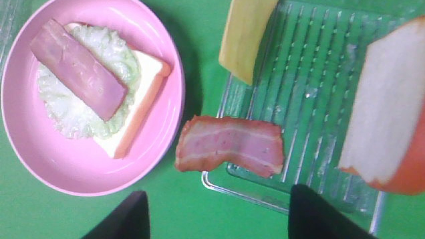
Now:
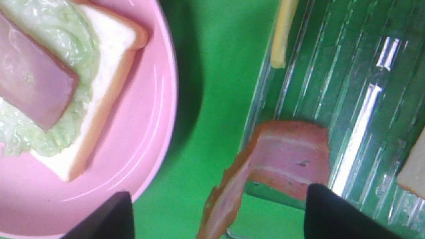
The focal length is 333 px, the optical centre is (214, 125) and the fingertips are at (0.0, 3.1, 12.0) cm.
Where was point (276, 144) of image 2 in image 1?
[247, 136]
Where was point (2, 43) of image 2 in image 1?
[89, 70]
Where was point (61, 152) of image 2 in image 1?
[111, 137]
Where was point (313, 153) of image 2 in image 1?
[271, 143]
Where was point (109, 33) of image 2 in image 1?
[148, 64]
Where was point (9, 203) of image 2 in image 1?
[74, 174]
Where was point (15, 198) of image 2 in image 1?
[78, 171]
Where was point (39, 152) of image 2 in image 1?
[98, 136]
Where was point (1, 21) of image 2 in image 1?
[90, 58]
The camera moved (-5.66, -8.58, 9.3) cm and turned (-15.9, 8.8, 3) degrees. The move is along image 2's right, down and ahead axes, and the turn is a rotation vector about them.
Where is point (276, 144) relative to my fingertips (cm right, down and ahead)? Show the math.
Same point in image 1: (247, 136)
Lens distortion: small
With the camera's turn undone = (247, 136) rotated by (15.9, -8.8, -3) degrees = (194, 41)
Disparity in y = 41 − 144 = -103 px
Pixels from centre = 41 − 125 = -84 px
Depth = (focal length × move down − pixels from centre × move ahead) / disparity = (333 × (-8.58) − (-84) × 9.3) / (-103) = (-2857.14 − (-781.2)) / (-103) = -2075.94 / (-103) = 20.2 cm
Right of the camera = (x − centre x) × depth / focal length = (276 − 214) × 20.2 / 333 = 3.8 cm
Down from the camera = (y − centre y) × depth / focal length = (144 − 125) × 20.2 / 333 = 1.2 cm
Offset = (right, down, depth) − fingertips = (3.8, 1.2, 20.2) − (0.0, 3.1, 12.0) = (3.8, -1.9, 8.2) cm
Between the fingers? no
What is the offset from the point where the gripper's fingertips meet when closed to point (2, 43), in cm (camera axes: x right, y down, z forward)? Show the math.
Same point in image 1: (89, 70)
Lens distortion: small
With the camera's turn undone = (89, 70) rotated by (15.9, -8.8, -3) degrees = (5, -32)
Disparity in y = -32 − 43 = -75 px
Pixels from centre = -32 − 125 = -157 px
Depth = (focal length × move down − pixels from centre × move ahead) / disparity = (333 × (-8.58) − (-157) × 9.3) / (-75) = (-2857.14 − (-1460.1)) / (-75) = -1397.04 / (-75) = 18.6 cm
Right of the camera ≈ -11.6 cm
Down from the camera ≈ -4.5 cm
Offset = (right, down, depth) − fingertips = (-11.6, -4.5, 18.6) − (0.0, 3.1, 12.0) = (-11.6, -7.6, 6.6) cm
Between the fingers? no
